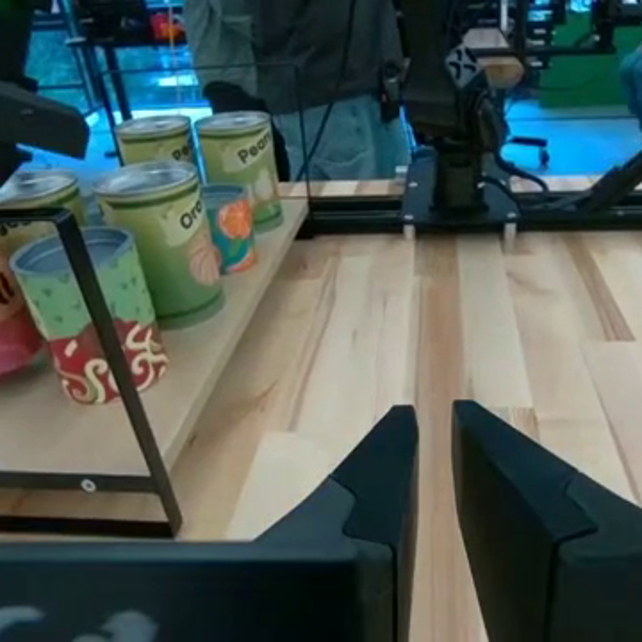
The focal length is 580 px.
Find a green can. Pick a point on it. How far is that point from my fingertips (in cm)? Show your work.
Where the fingertips would meet: at (430, 427), depth ≈ 11.0 cm
Green can: at (147, 193), depth ≈ 35.4 cm
Forward = object depth - fingertip depth = 35.4 - 11.0 = 24.4 cm
Right of the fingertips ≈ -15.1 cm
Down from the fingertips ≈ -10.1 cm
Distance = √(forward² + right² + down²) = √(24.4² + (-15.1)² + (-10.1)²) = 30.4 cm
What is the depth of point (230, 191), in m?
0.471
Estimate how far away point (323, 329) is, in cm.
47.8
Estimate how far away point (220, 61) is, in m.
1.766
